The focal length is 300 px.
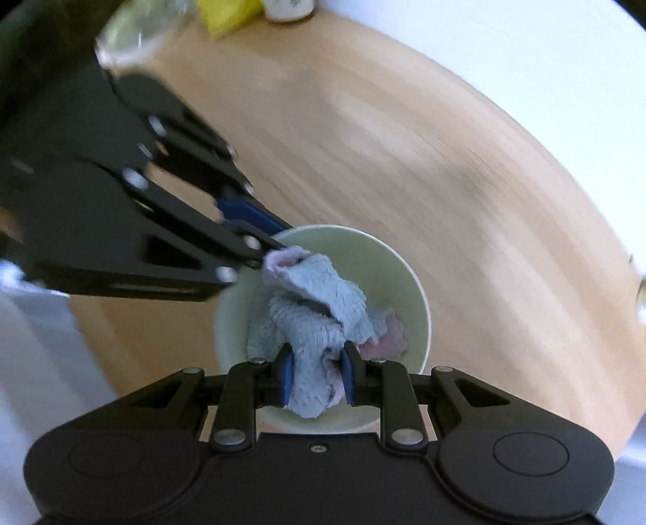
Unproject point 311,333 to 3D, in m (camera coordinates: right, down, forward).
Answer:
(-0.005, 0.022, 0.118)

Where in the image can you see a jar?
[289, 9]

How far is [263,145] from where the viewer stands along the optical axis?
0.288 m

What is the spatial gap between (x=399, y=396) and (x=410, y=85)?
34.3 cm

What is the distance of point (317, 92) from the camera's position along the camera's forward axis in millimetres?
297

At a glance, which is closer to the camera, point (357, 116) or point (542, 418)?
point (542, 418)

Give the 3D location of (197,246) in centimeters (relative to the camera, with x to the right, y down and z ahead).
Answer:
(-4.9, -1.2, 10.8)

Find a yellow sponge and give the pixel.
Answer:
(227,14)

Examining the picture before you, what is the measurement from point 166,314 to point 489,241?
31.5 cm

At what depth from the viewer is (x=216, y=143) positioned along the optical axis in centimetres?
13.7

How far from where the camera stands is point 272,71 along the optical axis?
1.016ft

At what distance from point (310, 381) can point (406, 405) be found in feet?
0.186

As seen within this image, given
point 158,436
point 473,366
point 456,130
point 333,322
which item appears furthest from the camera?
point 456,130

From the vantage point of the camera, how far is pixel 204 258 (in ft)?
0.340

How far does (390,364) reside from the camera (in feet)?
0.322

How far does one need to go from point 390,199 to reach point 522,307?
16.1 cm

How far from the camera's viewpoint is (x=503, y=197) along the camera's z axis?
0.256 meters

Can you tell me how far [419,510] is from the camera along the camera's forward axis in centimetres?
3.5

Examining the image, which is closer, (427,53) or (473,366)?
(473,366)
